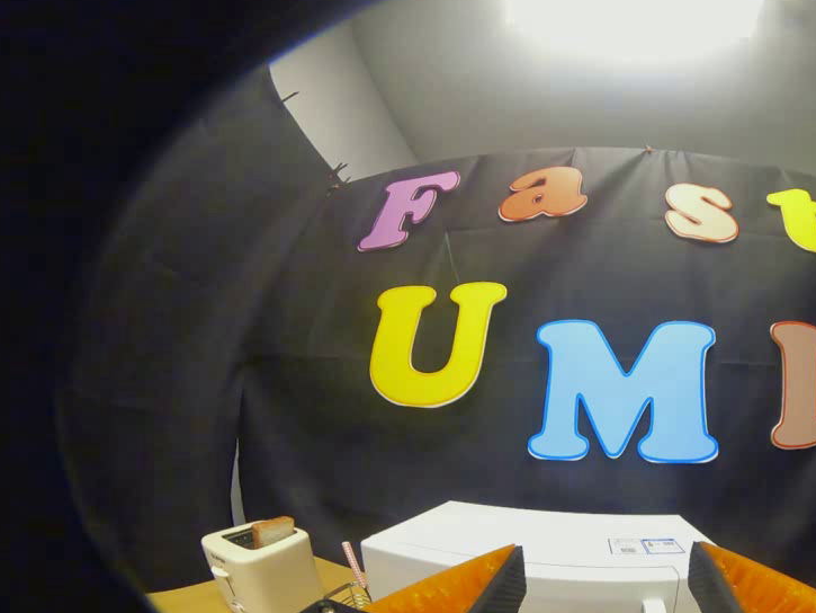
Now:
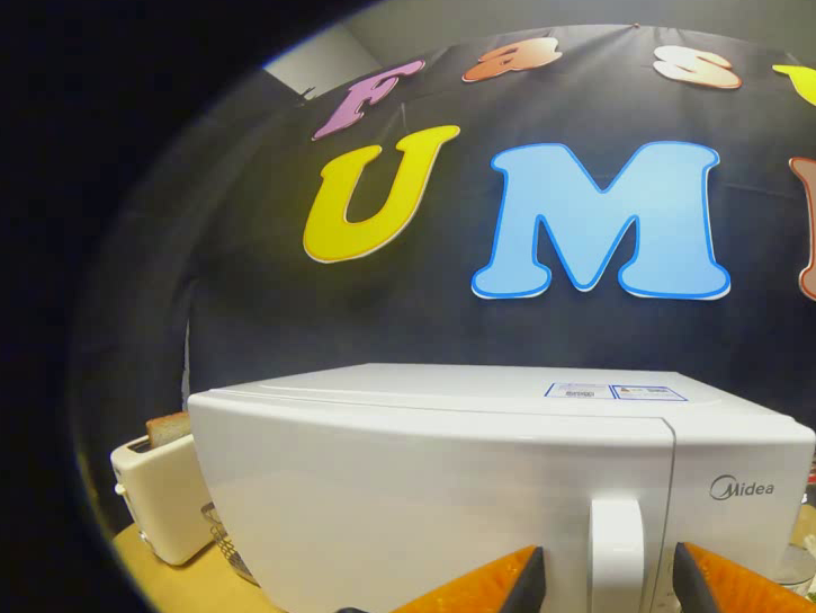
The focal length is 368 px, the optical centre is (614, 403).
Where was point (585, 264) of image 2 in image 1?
[614, 437]
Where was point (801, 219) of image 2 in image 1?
[776, 381]
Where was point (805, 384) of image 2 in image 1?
[774, 509]
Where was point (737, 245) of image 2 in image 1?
[725, 413]
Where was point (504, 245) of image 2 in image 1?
[552, 416]
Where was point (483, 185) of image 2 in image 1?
[530, 354]
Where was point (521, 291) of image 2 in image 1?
[566, 455]
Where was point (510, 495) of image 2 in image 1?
[610, 609]
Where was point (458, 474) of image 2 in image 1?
[585, 602]
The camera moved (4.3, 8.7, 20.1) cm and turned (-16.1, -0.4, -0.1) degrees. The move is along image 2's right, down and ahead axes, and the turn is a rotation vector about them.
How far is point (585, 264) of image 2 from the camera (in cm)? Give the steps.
Same point in image 1: (614, 437)
Lens distortion: too large to triangulate
Depth ≈ 45.7 cm
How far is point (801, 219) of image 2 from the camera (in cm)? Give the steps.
Same point in image 1: (776, 381)
Lens distortion: too large to triangulate
Depth ≈ 44.9 cm
